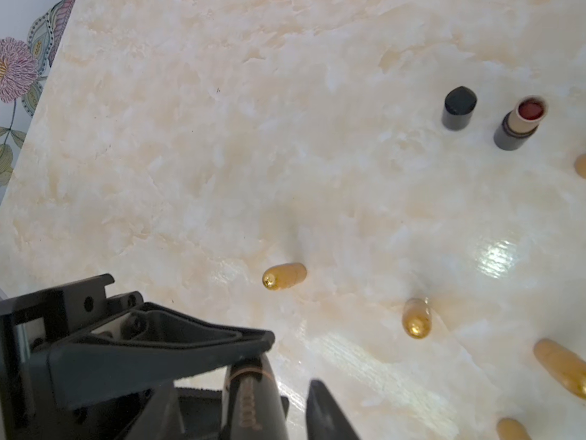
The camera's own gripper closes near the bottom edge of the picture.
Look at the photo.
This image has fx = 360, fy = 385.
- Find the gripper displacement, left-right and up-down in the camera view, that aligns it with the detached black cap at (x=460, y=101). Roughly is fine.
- right: 6 inches / up: 1 inch
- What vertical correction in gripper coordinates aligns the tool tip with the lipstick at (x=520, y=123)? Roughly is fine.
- up: 1 inch
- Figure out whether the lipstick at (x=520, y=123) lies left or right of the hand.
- right
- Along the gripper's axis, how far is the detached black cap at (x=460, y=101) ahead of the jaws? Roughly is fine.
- 8 inches
